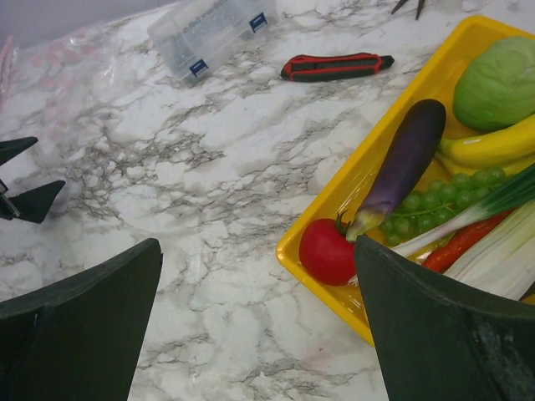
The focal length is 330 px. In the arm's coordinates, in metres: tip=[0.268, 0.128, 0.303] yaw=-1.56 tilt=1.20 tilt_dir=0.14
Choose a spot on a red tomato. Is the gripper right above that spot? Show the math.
Red tomato: at (326, 254)
Where the gripper would land: (331, 281)
Error right in the image ≈ -0.001 m
Error up in the image ≈ 0.027 m
Image right, in the arm's axes = (cos(yaw), sin(yaw)) = (cos(-1.56), sin(-1.56)) = (0.011, -1.000)
Image up, in the arm's axes = (-sin(yaw), cos(yaw)) = (1.000, 0.011)
Move = error right × image right + error up × image up = -0.001 × (0.011, -1.000) + 0.027 × (1.000, 0.011) = (0.027, 0.001) m
Target = tip + move = (0.268, 0.128) + (0.027, 0.001) = (0.295, 0.129) m
Distance to move = √(0.027² + 0.001²) = 0.027 m
Lined up (within 0.02 m)? 0.027 ≥ 0.02, so no
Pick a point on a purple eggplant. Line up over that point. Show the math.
Purple eggplant: at (413, 148)
Where the gripper would land: (331, 281)
Error right in the image ≈ 0.101 m
Error up in the image ≈ 0.138 m
Image right, in the arm's axes = (cos(yaw), sin(yaw)) = (cos(-1.56), sin(-1.56)) = (0.011, -1.000)
Image up, in the arm's axes = (-sin(yaw), cos(yaw)) = (1.000, 0.011)
Move = error right × image right + error up × image up = 0.101 × (0.011, -1.000) + 0.138 × (1.000, 0.011) = (0.139, -0.099) m
Target = tip + move = (0.268, 0.128) + (0.139, -0.099) = (0.407, 0.029) m
Distance to move = √(0.139² + (-0.099)²) = 0.171 m
Lined up before moving (within 0.02 m)? 0.171 ≥ 0.02, so no
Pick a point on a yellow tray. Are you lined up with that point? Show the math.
Yellow tray: at (476, 32)
Where the gripper would land: (331, 281)
Error right in the image ≈ 0.191 m
Error up in the image ≈ 0.279 m
Image right, in the arm's axes = (cos(yaw), sin(yaw)) = (cos(-1.56), sin(-1.56)) = (0.011, -1.000)
Image up, in the arm's axes = (-sin(yaw), cos(yaw)) = (1.000, 0.011)
Move = error right × image right + error up × image up = 0.191 × (0.011, -1.000) + 0.279 × (1.000, 0.011) = (0.281, -0.188) m
Target = tip + move = (0.268, 0.128) + (0.281, -0.188) = (0.549, -0.060) m
Distance to move = √(0.281² + (-0.188)²) = 0.338 m
Lined up (within 0.02 m)? 0.338 ≥ 0.02, so no
